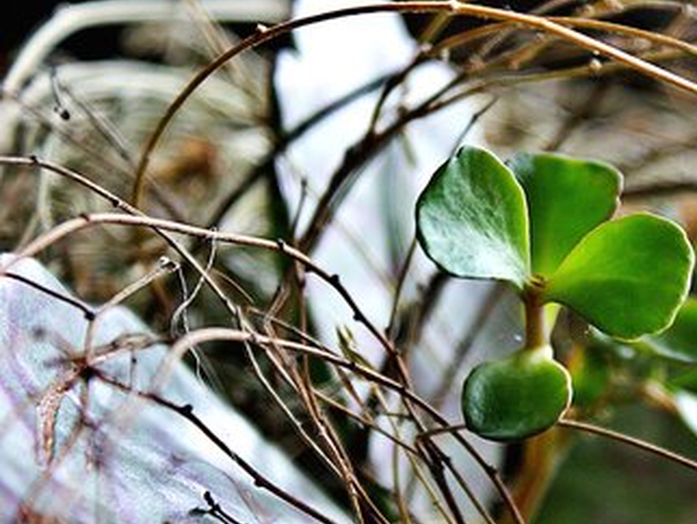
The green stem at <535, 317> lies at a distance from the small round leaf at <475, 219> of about 17 mm.
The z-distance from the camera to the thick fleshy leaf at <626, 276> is 241 mm.
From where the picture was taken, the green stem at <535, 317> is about 248 mm away.
